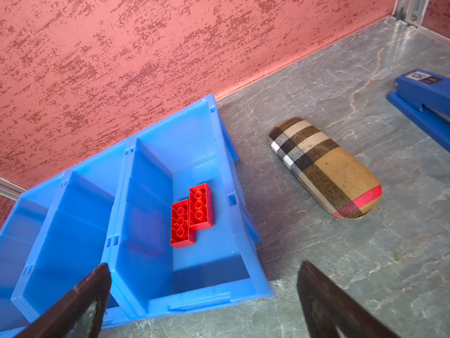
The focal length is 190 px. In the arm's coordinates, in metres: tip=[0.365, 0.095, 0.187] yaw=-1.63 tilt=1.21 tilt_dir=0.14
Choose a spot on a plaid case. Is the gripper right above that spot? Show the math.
Plaid case: at (341, 184)
Where the gripper would land: (271, 308)
Gap right in the picture ≈ 0.109 m
Gap up in the picture ≈ 0.101 m
Picture right, in the arm's axes = (cos(yaw), sin(yaw)) = (cos(-1.63), sin(-1.63)) = (-0.059, -0.998)
Picture up, in the arm's axes = (-sin(yaw), cos(yaw)) = (0.998, -0.059)
Move = gap right × picture right + gap up × picture up = 0.109 × (-0.059, -0.998) + 0.101 × (0.998, -0.059) = (0.094, -0.115) m
Goal = tip + move = (0.365, 0.095) + (0.094, -0.115) = (0.459, -0.020) m
Distance to move = √(0.094² + (-0.115)²) = 0.149 m
Lined up (within 0.02 m)? 0.149 ≥ 0.02, so no
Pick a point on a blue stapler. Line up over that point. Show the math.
Blue stapler: at (427, 94)
Where the gripper would land: (271, 308)
Gap right in the picture ≈ 0.230 m
Gap up in the picture ≈ 0.178 m
Picture right, in the arm's axes = (cos(yaw), sin(yaw)) = (cos(-1.63), sin(-1.63)) = (-0.059, -0.998)
Picture up, in the arm's axes = (-sin(yaw), cos(yaw)) = (0.998, -0.059)
Move = gap right × picture right + gap up × picture up = 0.230 × (-0.059, -0.998) + 0.178 × (0.998, -0.059) = (0.164, -0.240) m
Goal = tip + move = (0.365, 0.095) + (0.164, -0.240) = (0.529, -0.145) m
Distance to move = √(0.164² + (-0.240)²) = 0.291 m
Lined up before the move (within 0.02 m)? 0.291 ≥ 0.02, so no
